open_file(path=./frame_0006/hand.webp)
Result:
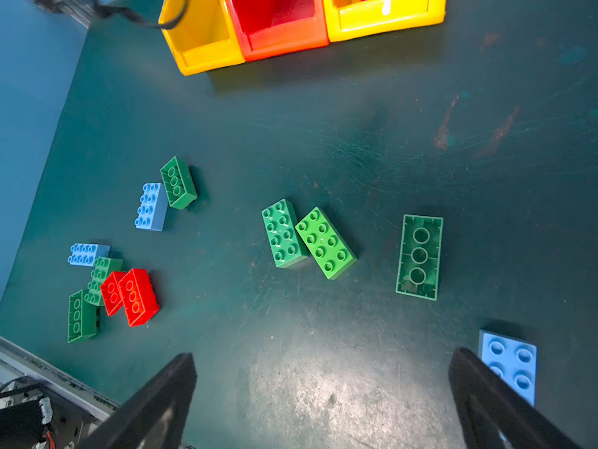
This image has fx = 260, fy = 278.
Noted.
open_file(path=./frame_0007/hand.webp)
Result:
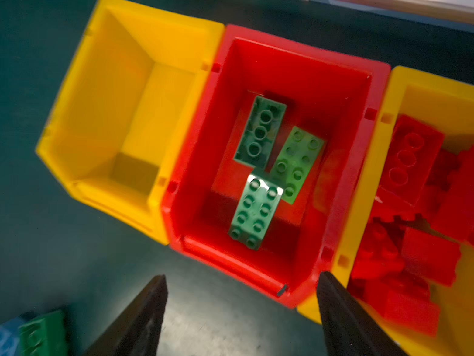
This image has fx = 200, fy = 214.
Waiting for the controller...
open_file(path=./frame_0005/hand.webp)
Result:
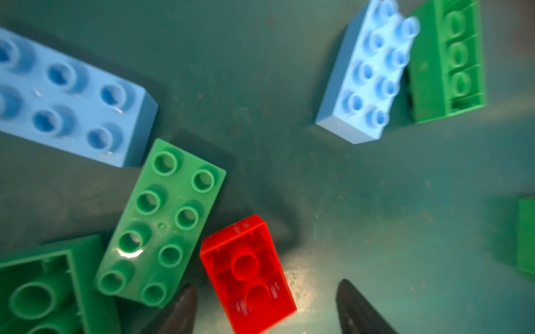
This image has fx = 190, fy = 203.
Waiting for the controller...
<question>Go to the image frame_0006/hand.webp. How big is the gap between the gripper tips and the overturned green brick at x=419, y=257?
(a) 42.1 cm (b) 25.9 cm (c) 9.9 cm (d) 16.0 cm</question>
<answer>d</answer>
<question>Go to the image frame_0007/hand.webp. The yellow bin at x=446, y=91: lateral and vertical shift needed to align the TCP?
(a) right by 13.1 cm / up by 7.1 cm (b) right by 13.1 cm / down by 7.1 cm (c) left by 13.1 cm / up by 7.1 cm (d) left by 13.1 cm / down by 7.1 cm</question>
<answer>a</answer>
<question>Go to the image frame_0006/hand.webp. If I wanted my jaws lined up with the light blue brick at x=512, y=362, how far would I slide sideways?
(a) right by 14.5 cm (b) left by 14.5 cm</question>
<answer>a</answer>
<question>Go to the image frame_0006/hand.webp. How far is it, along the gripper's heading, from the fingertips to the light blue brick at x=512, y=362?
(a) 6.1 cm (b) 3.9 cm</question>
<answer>a</answer>
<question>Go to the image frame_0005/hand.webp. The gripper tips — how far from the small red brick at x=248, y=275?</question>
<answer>1.3 cm</answer>
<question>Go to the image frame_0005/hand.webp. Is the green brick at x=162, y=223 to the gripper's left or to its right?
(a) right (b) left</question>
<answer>b</answer>
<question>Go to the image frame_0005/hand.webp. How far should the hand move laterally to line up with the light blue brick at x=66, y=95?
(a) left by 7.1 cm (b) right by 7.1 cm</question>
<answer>a</answer>
